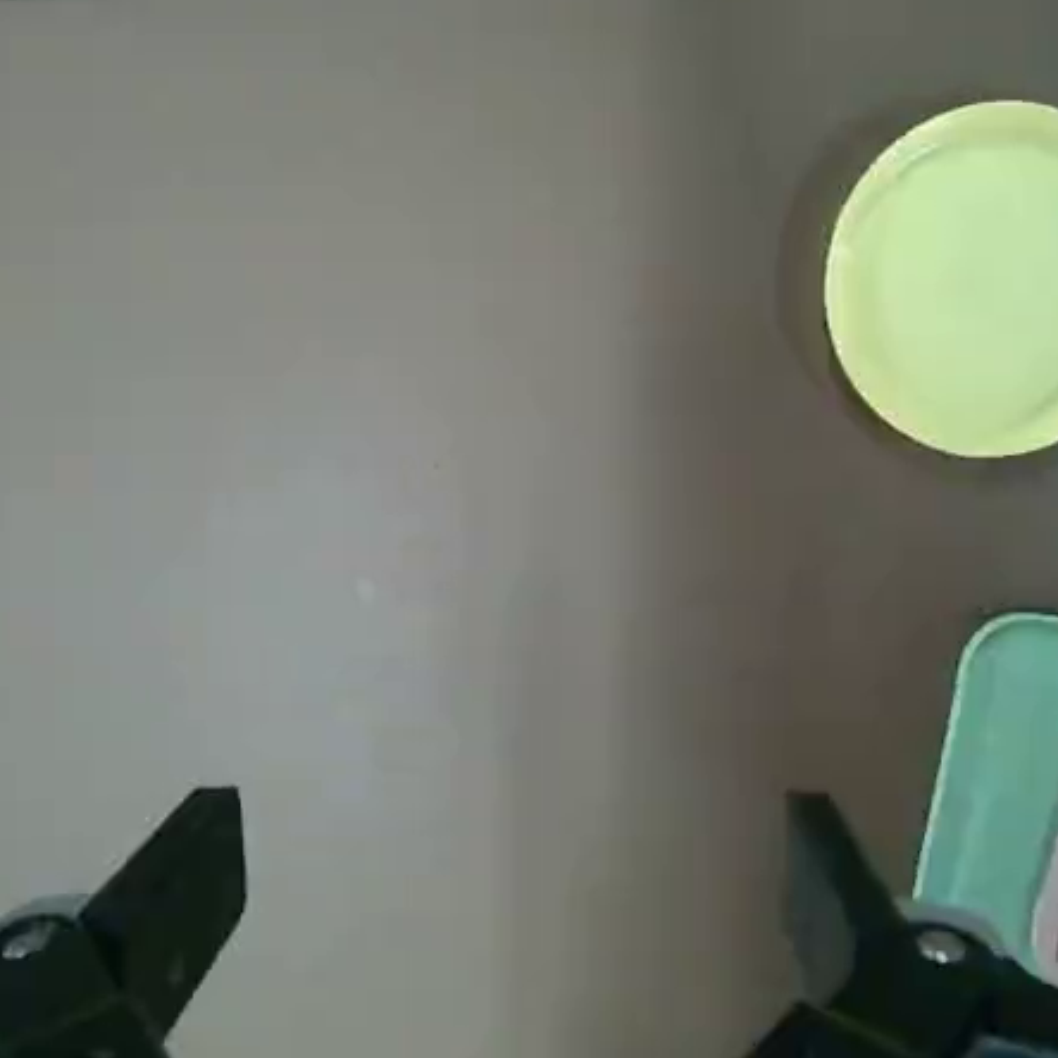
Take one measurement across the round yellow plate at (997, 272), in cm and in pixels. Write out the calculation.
Actual size ~ 18.7 cm
Opposite edges: (997, 103), (997, 456)
Size in pixels = 456 - 103 = 353 px
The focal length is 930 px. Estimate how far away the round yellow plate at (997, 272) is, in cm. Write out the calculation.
Distance = focal length * actual size / size in pixels = 930 * 18.7 / 353 = 49.3 cm
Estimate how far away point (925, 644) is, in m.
0.537
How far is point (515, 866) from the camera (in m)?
0.552
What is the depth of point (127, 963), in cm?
10.6
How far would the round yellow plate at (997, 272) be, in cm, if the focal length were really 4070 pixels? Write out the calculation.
Distance = focal length * actual size / size in pixels = 4070 * 18.7 / 353 = 215.6 cm
